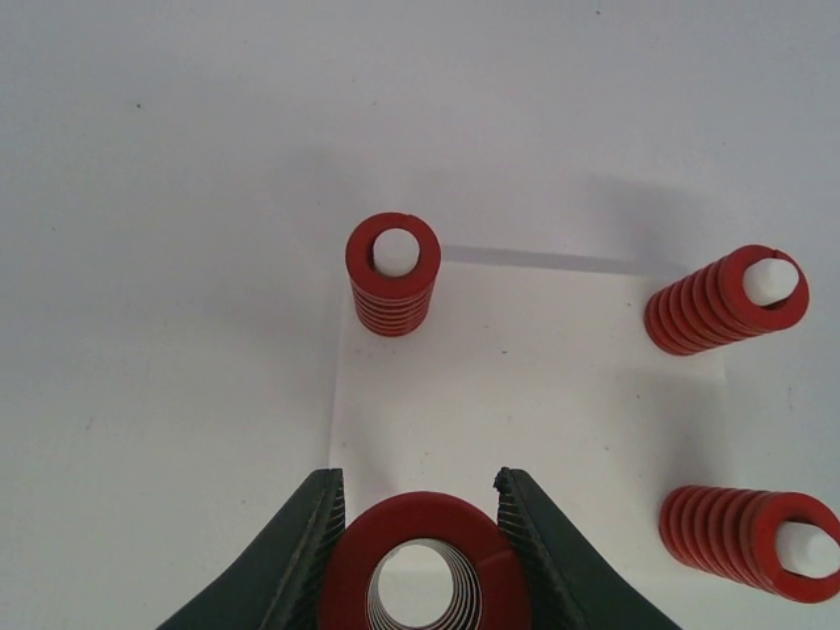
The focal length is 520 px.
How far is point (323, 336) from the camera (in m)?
0.21
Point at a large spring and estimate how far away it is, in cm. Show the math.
Position in the image: (391, 256)
Edges: (349, 274), (436, 274)
Apparent span = 436 - 349 = 87 px
Actual span ≈ 2.6 cm
Distance from the camera = focal length · actual span / apparent span = 520 · 2.6 / 87 = 15.5 cm
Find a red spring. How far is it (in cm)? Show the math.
Position in the image: (701, 314)
Edges: (714, 262), (736, 341)
Apparent span = √((736 - 714)² + (341 - 262)²) = 82 px
Actual span ≈ 2.9 cm
Distance from the camera = focal length · actual span / apparent span = 520 · 2.9 / 82 = 18.4 cm
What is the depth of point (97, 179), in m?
0.23
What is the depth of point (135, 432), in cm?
20.0
